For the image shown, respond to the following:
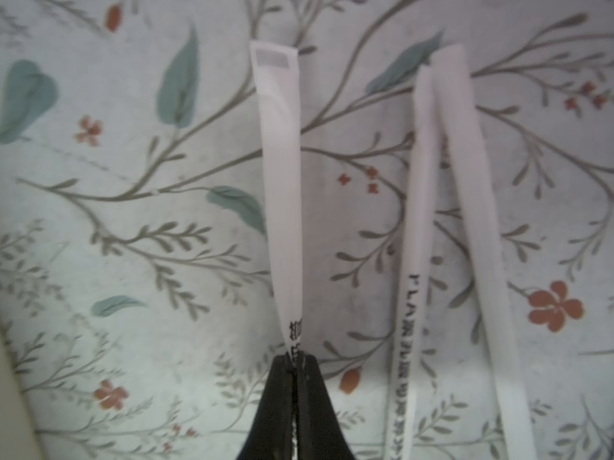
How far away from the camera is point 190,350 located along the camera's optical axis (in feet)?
0.34

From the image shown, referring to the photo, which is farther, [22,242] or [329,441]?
[22,242]

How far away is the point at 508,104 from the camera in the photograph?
0.296ft

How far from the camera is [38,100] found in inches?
3.54

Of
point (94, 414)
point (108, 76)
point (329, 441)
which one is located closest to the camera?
point (329, 441)

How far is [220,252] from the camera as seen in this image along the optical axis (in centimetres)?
9.9

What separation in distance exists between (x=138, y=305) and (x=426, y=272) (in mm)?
114

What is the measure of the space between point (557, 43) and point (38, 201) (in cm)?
19.3

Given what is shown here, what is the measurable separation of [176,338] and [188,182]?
60mm

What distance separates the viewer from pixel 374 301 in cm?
10.1

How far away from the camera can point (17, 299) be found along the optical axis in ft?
0.33

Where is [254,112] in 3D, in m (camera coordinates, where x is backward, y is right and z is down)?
(-0.091, -0.019, -0.039)

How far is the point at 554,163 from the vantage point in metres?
0.09

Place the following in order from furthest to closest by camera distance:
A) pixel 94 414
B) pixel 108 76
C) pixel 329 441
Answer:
pixel 94 414 → pixel 108 76 → pixel 329 441

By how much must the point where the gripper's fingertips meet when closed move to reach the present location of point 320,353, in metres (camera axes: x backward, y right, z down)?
(-0.009, 0.010, -0.003)

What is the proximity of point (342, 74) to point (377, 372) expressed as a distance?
0.10m

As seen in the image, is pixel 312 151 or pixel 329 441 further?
pixel 312 151

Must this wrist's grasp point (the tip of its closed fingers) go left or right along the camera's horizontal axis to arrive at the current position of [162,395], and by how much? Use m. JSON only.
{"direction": "left", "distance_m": 0.057}

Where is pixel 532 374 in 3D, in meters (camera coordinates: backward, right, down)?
(-0.105, 0.087, 0.052)

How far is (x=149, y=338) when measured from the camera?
10.4 centimetres

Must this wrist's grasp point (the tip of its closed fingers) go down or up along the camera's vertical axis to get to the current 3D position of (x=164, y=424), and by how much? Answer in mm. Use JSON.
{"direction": "down", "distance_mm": 30}

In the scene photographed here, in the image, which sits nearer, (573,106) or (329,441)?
(329,441)

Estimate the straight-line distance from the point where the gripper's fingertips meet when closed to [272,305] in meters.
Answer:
0.02

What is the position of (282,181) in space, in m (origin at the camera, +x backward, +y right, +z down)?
(-0.093, -0.009, -0.016)

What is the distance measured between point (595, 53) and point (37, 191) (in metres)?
0.20

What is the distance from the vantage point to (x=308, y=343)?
10.4 centimetres
